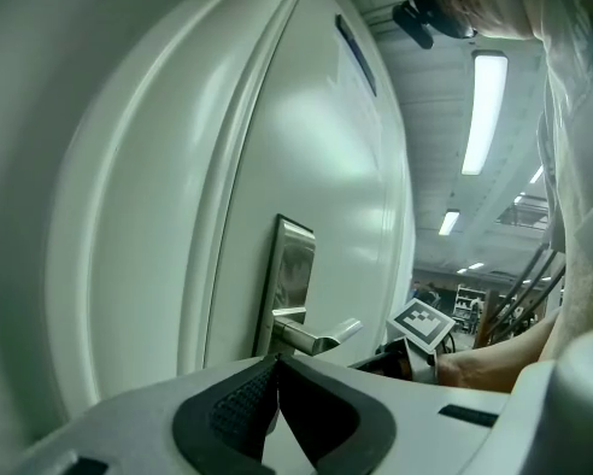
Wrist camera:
**Can you tell how far the lock plate at <294, 263> is from the camera? Give it in millimeters. Just the number.**
205

**What is the distance between the spot at pixel <254, 285> and the lock plate at <294, 263>, measured point to point? Give it in millimeters. Just the number.**
54

**What's the z-distance of the spot at pixel <421, 182> from the camera? Give it in millimeters. Just the number.**
2196

**the depth at the spot at pixel <282, 217>? Give it in millimeters. Just the number.**
200

**In terms of depth, which comes first from the camera: the spot at pixel <116, 258> or the spot at pixel <415, 350>?**
spot at pixel <116, 258>

**Can you tell me which is farther away, the spot at pixel <254, 285> or the spot at pixel <123, 252>?**
spot at pixel <254, 285>

**Work out how far the spot at pixel <270, 239> is from the camera's viewpoint. Give it in millimeters. Just the number.**
189

**What's the as-the-crow-flies distance from the spot at pixel <415, 350> to the spot at pixel <116, 258>? Give it in millimeters. Just the number.**
262

